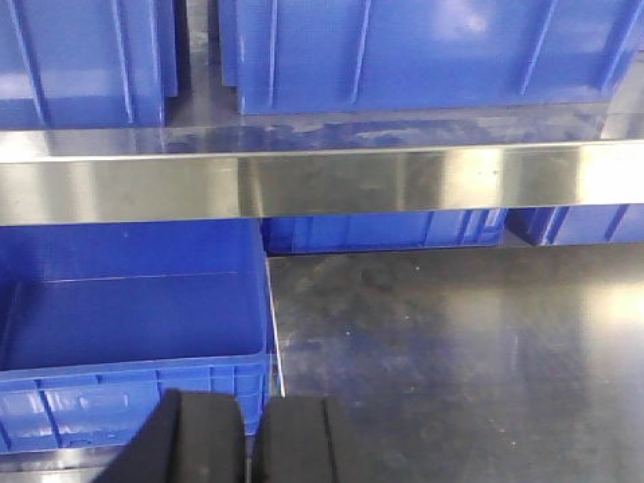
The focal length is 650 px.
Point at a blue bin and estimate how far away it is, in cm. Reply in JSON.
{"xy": [309, 54], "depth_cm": 47.9}
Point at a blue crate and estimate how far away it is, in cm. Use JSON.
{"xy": [55, 330], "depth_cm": 101.4}
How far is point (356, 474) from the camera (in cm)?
9.1
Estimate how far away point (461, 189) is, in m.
0.504
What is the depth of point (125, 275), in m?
1.090
